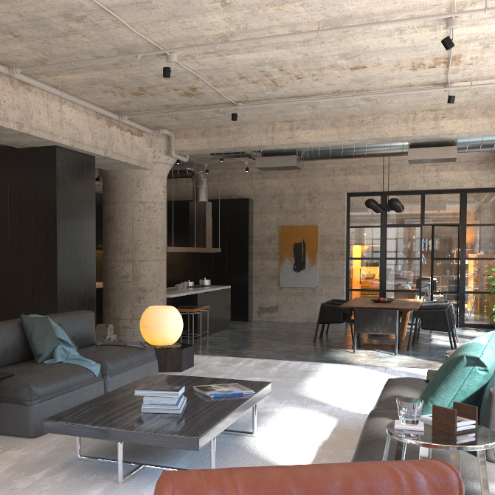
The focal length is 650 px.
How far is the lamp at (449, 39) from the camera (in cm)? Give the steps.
Edges: (454, 16), (446, 50)
True size ≈ 29.8 cm
Size in pixels = √((454 − 446)² + (50 − 16)²) = 35 px
Distance from the camera = focal length × true size / size in pixels = 650 × 29.8 / 35 = 553.4 cm
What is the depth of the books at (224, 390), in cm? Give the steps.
Edges: (193, 386), (254, 393)
True size ≈ 40.1 cm
Size in pixels = √((254 − 193)² + (393 − 386)²) = 61 px
Distance from the camera = focal length × true size / size in pixels = 650 × 40.1 / 61 = 427.3 cm
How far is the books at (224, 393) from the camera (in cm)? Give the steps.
Edges: (193, 390), (254, 393)
True size ≈ 39.3 cm
Size in pixels = √((254 − 193)² + (393 − 390)²) = 61 px
Distance from the camera = focal length × true size / size in pixels = 650 × 39.3 / 61 = 418.8 cm
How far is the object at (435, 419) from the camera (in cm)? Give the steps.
Edges: (398, 414), (476, 418)
True size ≈ 27.5 cm
Size in pixels = √((476 − 398)² + (418 − 414)²) = 78 px
Distance from the camera = focal length × true size / size in pixels = 650 × 27.5 / 78 = 229.2 cm
